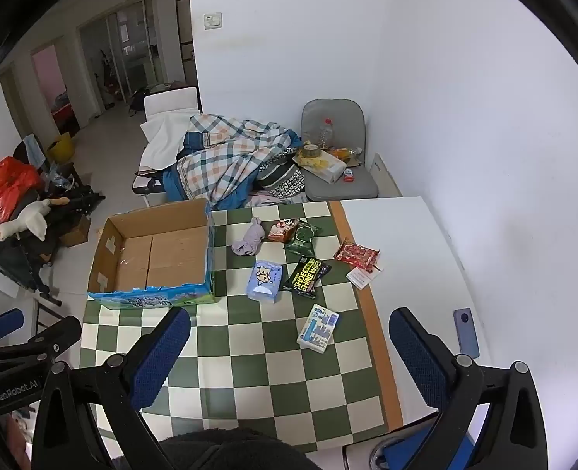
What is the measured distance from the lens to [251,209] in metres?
0.729

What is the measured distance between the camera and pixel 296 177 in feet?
4.142

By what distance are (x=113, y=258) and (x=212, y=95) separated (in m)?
1.005

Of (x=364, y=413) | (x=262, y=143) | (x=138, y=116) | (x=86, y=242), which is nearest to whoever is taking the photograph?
(x=364, y=413)

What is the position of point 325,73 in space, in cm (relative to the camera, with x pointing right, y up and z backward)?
(19.3, 86.6, -106.1)

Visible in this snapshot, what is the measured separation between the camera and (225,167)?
1.132m

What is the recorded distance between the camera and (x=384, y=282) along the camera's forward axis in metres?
0.601

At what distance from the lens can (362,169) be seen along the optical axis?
1.336 metres

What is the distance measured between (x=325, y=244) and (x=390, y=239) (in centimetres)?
21.1

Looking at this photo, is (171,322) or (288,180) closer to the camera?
(171,322)

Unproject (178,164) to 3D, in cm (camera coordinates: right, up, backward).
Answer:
(-58.9, 37.9, -113.9)

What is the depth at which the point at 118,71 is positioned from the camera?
8.773 ft

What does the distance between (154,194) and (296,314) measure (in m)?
1.746

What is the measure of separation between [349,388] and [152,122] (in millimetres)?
1672

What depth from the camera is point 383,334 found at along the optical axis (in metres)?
0.516

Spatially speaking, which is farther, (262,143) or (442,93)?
(262,143)

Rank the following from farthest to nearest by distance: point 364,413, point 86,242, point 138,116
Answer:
point 138,116 → point 86,242 → point 364,413

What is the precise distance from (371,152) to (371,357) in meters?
1.179

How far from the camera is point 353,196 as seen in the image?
1.218 meters

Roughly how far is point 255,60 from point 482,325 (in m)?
1.477

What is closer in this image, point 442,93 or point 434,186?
point 442,93

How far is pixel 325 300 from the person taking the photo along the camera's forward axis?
56.8 centimetres

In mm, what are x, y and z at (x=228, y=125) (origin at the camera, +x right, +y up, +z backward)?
(-344, 622, -1222)
